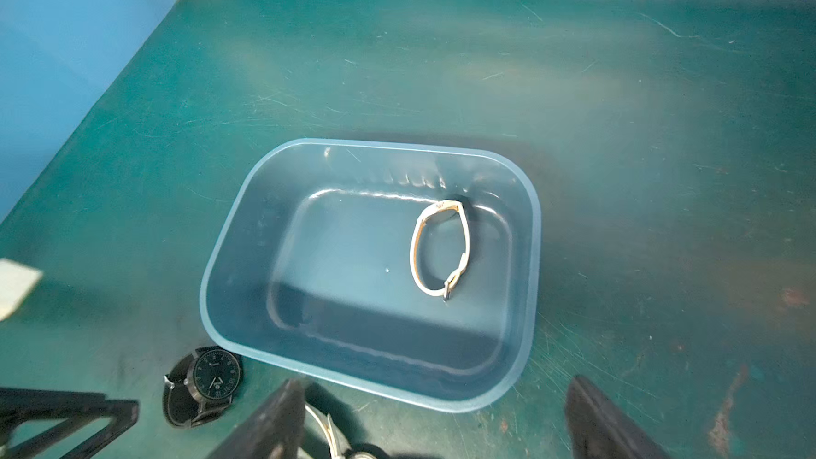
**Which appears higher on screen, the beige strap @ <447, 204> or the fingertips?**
the beige strap @ <447, 204>

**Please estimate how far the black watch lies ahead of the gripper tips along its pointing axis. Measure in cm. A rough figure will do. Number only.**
11

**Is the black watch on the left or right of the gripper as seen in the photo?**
left

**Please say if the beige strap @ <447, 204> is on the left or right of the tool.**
right

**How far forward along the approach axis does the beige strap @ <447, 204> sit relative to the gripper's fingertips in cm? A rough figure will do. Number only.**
18

